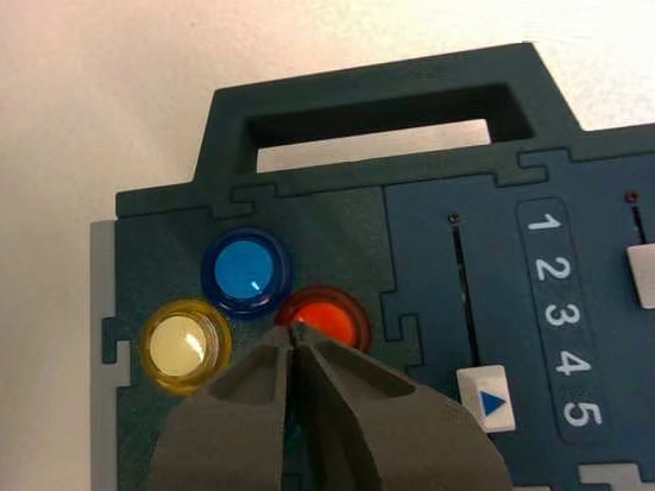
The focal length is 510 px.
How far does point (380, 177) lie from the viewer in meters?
0.18

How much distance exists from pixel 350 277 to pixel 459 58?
89mm

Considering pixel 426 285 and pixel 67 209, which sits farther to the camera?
pixel 67 209

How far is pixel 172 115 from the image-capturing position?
0.28 m

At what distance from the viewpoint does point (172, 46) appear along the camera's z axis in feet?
0.97

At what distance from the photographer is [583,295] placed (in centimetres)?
16.9

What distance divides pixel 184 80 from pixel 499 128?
181 millimetres

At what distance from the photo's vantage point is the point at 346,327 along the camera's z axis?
6.37 inches

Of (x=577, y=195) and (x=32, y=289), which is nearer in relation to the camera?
(x=577, y=195)

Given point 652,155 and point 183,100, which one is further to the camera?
point 183,100

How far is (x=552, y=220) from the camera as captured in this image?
0.17 meters

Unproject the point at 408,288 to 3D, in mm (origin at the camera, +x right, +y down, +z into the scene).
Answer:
(26, 14, 172)

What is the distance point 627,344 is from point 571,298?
0.02m

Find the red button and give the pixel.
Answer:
(331, 319)

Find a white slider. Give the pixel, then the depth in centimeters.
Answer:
(487,400), 15.0 centimeters

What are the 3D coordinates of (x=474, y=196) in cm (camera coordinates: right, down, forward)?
(4.8, -1.6, 17.8)

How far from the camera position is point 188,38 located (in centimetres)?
29.5

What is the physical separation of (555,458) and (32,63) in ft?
1.11

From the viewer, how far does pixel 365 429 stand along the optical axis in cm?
7.8
